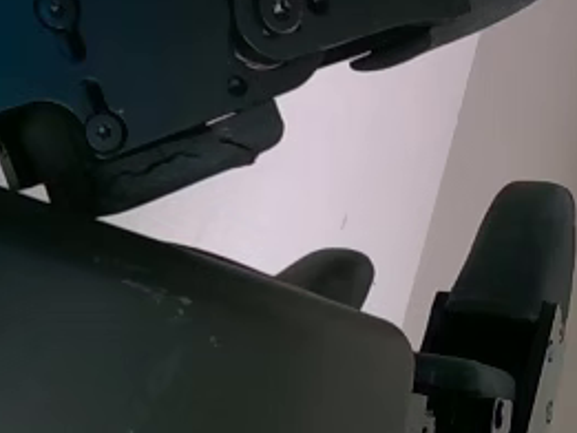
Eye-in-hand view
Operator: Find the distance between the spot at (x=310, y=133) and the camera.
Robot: Around 17.2 inches.
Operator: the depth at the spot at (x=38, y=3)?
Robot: Roughly 3.1 inches.
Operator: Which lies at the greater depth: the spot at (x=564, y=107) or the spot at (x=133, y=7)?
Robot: It would be the spot at (x=564, y=107).
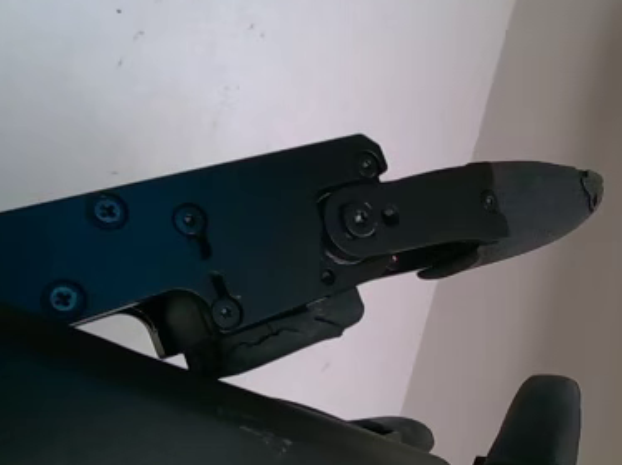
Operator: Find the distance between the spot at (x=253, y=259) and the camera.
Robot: Around 3.3 inches.
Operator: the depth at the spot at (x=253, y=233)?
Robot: Roughly 3.4 inches.
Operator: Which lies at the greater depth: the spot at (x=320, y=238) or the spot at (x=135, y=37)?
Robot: It would be the spot at (x=135, y=37).
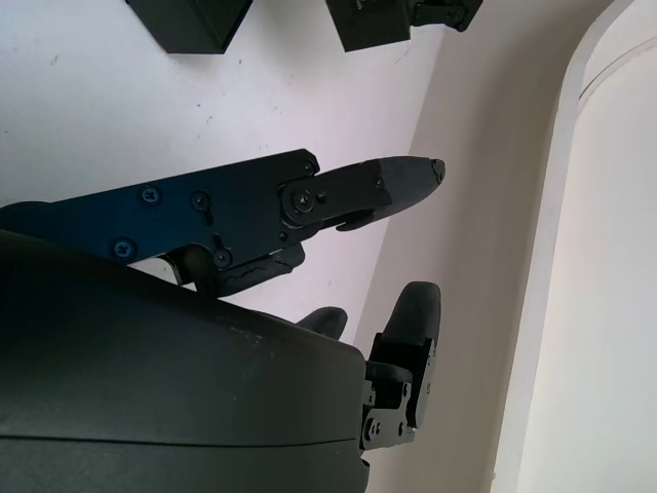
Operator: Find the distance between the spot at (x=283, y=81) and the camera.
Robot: Around 13.0 inches.
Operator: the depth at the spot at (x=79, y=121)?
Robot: Roughly 7.5 inches.
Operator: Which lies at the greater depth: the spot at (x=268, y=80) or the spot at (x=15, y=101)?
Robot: It would be the spot at (x=268, y=80).
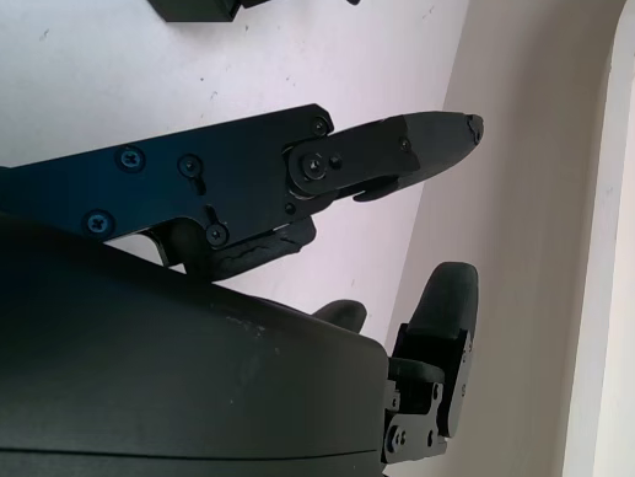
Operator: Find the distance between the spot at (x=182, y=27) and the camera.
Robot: Around 10.0 inches.
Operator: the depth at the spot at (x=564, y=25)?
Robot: Roughly 25.1 inches.
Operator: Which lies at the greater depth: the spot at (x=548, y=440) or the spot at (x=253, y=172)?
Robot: It would be the spot at (x=548, y=440).
